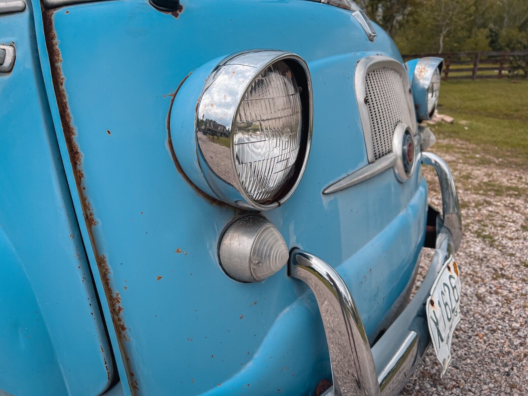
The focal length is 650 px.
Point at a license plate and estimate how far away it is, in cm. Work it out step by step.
Position in the image: (445, 311)
Endpoints: (441, 376), (447, 261)
Apparent size = √((447 - 441)² + (376 - 261)²) = 115 px
Real size ≈ 22.9 cm
Depth = focal length × real size / apparent size = 650 × 22.9 / 115 = 129.4 cm
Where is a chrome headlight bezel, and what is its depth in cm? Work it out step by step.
Position in the image: (226, 111)
Endpoints: (233, 205), (256, 51)
Apparent size = √((256 - 233)² + (205 - 51)²) = 156 px
Real size ≈ 19.2 cm
Depth = focal length × real size / apparent size = 650 × 19.2 / 156 = 80.0 cm
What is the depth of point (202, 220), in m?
0.86
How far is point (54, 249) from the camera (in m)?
0.83
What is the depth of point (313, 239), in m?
1.01
